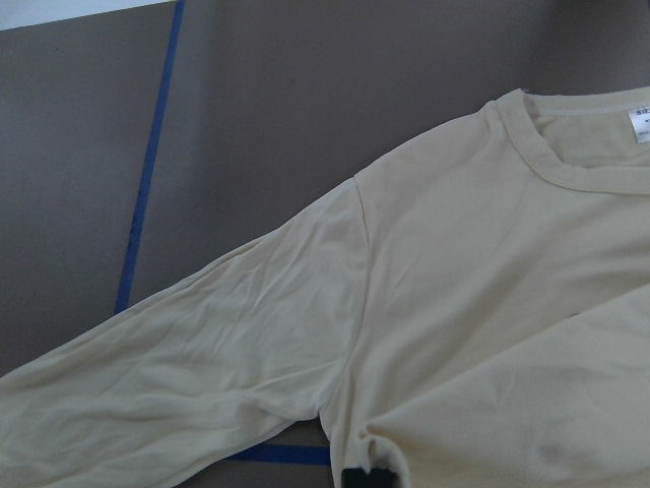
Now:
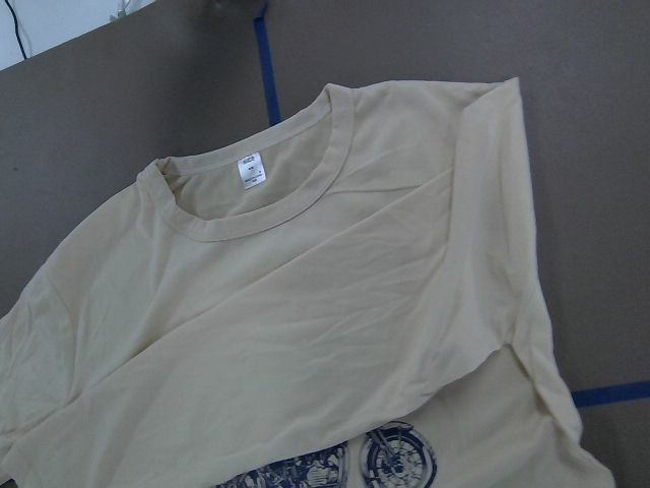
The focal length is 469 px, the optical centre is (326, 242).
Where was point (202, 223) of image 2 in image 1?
[579, 170]
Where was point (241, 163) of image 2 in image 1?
[633, 113]
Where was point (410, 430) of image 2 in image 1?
out of view
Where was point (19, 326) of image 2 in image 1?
[281, 254]
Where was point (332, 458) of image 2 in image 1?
out of view
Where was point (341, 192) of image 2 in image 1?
out of view
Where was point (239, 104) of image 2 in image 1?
[628, 51]
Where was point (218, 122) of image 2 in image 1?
[599, 66]
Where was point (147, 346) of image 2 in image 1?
[485, 307]
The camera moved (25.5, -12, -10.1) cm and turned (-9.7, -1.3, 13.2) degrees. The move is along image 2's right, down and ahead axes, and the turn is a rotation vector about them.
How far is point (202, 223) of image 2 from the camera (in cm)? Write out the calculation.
Match in image 1: (579, 170)
Lens distortion: small
With the camera's turn undone = (579, 170) rotated by (9.7, 1.3, -13.2) degrees = (573, 23)
Shift in x = 573 - 202 = 371 px
Pixels from centre = 573 - 326 = 247 px
Depth = (focal length * move right - pixels from centre * move ahead) / shift = (469 * 25.5 - 247 * (-10.1)) / 371 = (11959.5 - (-2494.7)) / 371 = 14454.2 / 371 = 39.0 cm
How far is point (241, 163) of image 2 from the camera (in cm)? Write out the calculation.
Match in image 1: (633, 113)
Lens distortion: small
With the camera's turn undone = (633, 113) rotated by (9.7, 1.3, -13.2) degrees = (622, -56)
Shift in x = 622 - 241 = 381 px
Pixels from centre = 622 - 326 = 296 px
Depth = (focal length * move right - pixels from centre * move ahead) / shift = (469 * 25.5 - 296 * (-10.1)) / 381 = (11959.5 - (-2989.6)) / 381 = 14949.1 / 381 = 39.2 cm
